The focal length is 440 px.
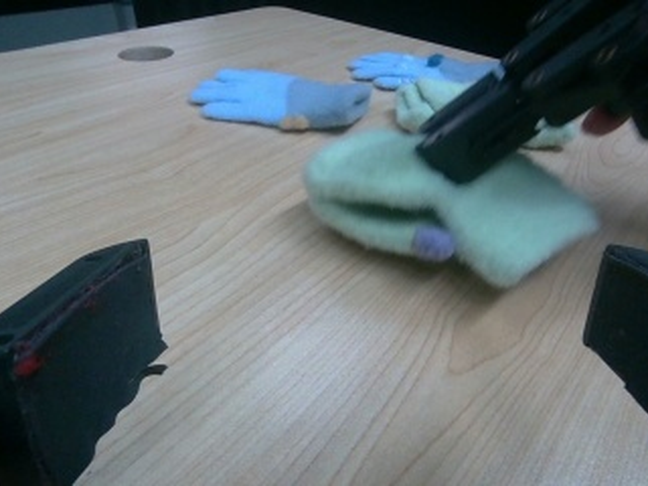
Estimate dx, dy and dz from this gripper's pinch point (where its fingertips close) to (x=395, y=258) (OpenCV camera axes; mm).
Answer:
(21, -1, 83)

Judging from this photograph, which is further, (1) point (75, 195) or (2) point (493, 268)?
(1) point (75, 195)

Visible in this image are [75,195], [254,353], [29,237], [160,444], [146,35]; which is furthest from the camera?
[146,35]

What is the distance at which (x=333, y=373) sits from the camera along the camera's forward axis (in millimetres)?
148

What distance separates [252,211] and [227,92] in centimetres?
14.3

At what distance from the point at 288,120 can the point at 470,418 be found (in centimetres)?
21.4

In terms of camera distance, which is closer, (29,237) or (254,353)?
(254,353)

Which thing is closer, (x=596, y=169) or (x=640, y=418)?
(x=640, y=418)

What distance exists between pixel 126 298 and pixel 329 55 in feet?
1.337

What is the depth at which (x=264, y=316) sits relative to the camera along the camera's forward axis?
0.167m

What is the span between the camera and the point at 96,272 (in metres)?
0.070

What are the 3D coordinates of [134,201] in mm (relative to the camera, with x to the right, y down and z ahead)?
(-96, -21, 223)

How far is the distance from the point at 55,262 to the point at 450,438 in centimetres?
16.8

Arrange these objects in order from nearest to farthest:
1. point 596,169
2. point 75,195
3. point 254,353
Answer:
point 254,353, point 75,195, point 596,169

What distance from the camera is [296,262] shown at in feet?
0.628

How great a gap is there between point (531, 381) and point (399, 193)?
81 mm

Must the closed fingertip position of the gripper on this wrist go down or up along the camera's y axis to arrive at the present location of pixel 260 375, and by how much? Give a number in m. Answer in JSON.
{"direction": "down", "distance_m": 0.037}

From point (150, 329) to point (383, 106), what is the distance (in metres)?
0.290

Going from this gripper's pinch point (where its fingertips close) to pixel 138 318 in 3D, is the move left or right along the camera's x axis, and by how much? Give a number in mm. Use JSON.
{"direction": "left", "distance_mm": 44}

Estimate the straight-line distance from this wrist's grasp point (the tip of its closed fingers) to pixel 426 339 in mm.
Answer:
61

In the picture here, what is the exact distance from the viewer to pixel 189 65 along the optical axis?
391 millimetres

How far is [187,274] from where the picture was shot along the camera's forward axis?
183mm

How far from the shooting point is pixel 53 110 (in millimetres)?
308

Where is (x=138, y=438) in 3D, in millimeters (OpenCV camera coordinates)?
(-54, 57, 128)

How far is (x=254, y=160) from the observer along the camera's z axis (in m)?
0.260

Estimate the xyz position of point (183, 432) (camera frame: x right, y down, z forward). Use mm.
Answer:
(-42, 56, 130)

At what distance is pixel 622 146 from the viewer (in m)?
0.300
